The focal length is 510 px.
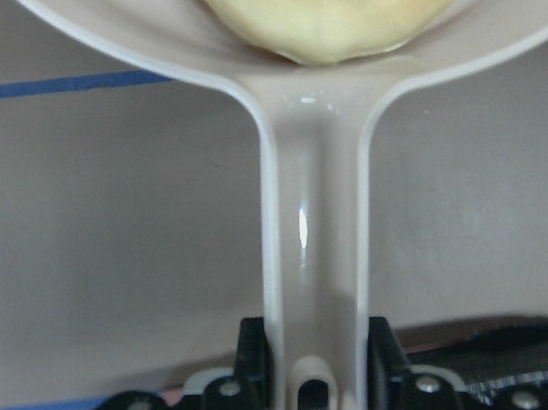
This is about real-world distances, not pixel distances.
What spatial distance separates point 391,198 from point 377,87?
0.714ft

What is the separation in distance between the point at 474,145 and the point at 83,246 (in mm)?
282

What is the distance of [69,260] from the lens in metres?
0.350

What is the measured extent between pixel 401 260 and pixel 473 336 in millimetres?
75

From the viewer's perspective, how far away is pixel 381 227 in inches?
14.07

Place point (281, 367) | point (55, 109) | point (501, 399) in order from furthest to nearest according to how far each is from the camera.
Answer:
point (55, 109) > point (281, 367) > point (501, 399)

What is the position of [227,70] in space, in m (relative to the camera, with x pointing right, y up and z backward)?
(-0.014, 0.042, -0.159)

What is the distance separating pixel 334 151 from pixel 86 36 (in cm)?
7.7

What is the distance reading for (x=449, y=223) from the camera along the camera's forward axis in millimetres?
359

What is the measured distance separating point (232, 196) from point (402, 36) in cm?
19.3

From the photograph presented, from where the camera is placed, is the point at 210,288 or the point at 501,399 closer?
the point at 501,399

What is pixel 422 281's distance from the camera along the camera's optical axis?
360 millimetres

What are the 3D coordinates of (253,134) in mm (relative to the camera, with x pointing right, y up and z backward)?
(-14, 49, -354)

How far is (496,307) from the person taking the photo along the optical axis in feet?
1.189

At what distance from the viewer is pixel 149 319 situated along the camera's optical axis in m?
0.353

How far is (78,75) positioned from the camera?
0.347 m

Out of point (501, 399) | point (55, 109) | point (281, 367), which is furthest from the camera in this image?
point (55, 109)

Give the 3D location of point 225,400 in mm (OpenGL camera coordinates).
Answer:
(-10, -41, -105)

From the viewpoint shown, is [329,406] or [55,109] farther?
[55,109]

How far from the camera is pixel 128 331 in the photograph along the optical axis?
35.3 cm

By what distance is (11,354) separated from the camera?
0.351 metres

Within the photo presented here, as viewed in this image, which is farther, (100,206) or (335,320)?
(100,206)

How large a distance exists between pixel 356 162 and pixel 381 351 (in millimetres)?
52
